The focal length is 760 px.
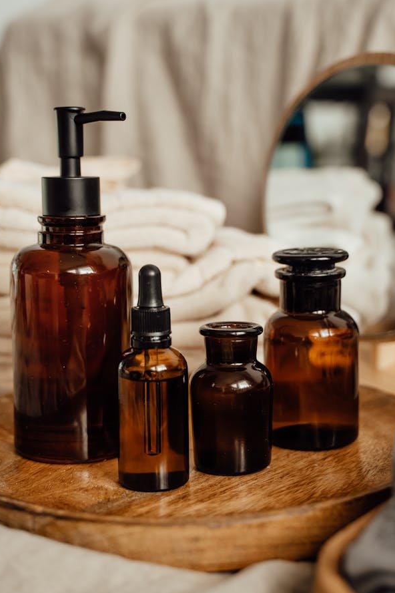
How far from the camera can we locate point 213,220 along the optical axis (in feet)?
2.31

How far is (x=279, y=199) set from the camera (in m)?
0.95

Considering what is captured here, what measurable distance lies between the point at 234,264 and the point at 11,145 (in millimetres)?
547

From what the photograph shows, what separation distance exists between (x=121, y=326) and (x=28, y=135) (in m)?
0.65

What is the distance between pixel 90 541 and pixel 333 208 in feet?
1.90

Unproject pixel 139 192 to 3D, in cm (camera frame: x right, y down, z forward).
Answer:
(-5, -9, 69)

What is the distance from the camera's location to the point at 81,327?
51 centimetres

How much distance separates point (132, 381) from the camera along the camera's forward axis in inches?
18.3

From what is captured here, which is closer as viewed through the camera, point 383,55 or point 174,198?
point 174,198

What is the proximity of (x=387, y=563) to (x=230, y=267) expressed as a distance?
0.39m

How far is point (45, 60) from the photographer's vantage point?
3.58ft

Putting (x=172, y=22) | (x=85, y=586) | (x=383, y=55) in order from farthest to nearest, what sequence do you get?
1. (x=172, y=22)
2. (x=383, y=55)
3. (x=85, y=586)

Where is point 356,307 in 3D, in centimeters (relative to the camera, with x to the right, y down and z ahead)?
(18, 1, 85)

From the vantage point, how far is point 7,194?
2.19ft

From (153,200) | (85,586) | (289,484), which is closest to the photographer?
(85,586)

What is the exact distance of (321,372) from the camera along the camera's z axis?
1.74 feet

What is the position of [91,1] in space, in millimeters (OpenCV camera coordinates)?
(-149, -412, 1076)

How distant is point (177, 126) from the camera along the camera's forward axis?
1054 mm

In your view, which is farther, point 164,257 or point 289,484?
point 164,257

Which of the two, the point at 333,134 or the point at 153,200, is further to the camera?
the point at 333,134

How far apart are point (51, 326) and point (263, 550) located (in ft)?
0.67

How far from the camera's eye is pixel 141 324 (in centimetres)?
46

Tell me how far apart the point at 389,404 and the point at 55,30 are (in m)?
0.73
